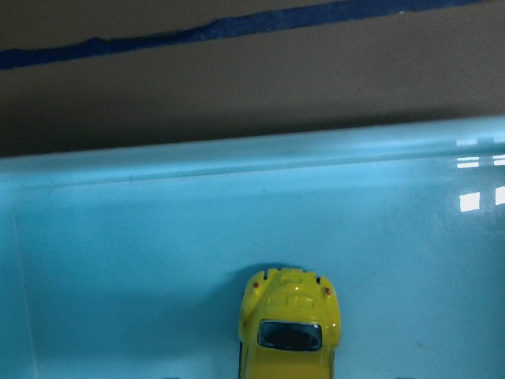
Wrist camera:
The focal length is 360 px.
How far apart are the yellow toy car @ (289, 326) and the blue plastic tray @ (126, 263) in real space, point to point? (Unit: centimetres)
9.3 centimeters
